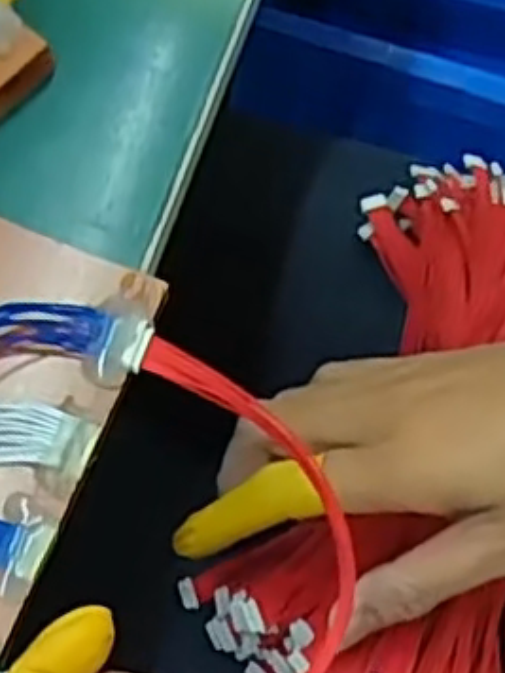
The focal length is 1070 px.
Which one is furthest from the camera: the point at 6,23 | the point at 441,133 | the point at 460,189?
the point at 441,133

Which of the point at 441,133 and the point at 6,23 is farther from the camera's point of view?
the point at 441,133

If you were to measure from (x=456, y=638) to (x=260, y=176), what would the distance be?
210mm

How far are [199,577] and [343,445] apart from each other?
0.08m

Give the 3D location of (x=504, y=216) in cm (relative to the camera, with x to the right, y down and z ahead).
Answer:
(10.0, -4.7, 45.3)

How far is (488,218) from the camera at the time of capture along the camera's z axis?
45.3 centimetres

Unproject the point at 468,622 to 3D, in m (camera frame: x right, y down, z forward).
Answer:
(0.081, 0.108, 0.403)

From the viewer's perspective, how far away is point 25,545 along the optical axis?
261 millimetres

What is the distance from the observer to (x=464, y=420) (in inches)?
13.94

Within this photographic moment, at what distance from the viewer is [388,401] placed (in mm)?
374

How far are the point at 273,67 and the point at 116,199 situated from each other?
0.43m

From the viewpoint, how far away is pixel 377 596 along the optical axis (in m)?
0.36

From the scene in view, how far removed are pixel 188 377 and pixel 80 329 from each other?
3.1cm

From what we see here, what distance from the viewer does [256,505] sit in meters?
0.37

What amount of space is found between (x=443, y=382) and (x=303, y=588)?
9.2cm

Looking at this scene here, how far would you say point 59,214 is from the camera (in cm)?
31.0

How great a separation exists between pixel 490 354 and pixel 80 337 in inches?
6.40

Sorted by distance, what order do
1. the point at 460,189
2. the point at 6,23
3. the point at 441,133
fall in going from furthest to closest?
the point at 441,133
the point at 460,189
the point at 6,23

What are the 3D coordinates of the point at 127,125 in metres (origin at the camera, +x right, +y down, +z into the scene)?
(-0.037, -0.062, 0.324)

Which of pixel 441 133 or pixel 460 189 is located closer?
pixel 460 189

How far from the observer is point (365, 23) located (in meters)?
0.79

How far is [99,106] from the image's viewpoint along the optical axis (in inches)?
12.85
